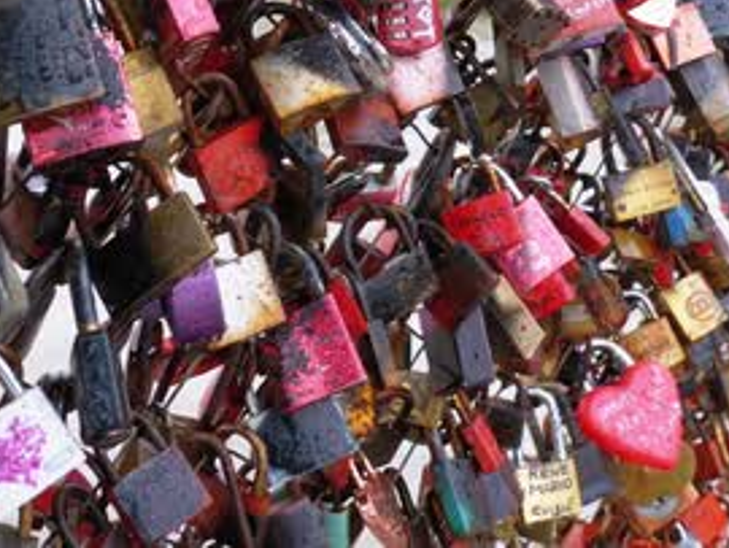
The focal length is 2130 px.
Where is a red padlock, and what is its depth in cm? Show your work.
Position in the image: (225, 144)
Edges: (206, 74), (241, 206)
Size in the image = sqrt((241 - 206)**2 + (206 - 74)**2) = 137 px
Actual size ~ 4.7 cm
Depth = focal length * actual size / size in the image = 2130 * 4.7 / 137 = 73.1 cm
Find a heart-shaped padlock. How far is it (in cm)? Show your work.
Position in the image: (635, 414)
Edges: (598, 341), (662, 468)
Size in the image = sqrt((662 - 598)**2 + (468 - 341)**2) = 142 px
Actual size ~ 5.9 cm
Depth = focal length * actual size / size in the image = 2130 * 5.9 / 142 = 88.5 cm
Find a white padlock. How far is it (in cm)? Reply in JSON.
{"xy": [1, 446], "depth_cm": 64.9}
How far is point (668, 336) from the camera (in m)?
0.983
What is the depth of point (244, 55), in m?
0.753
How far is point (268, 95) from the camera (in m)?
0.736
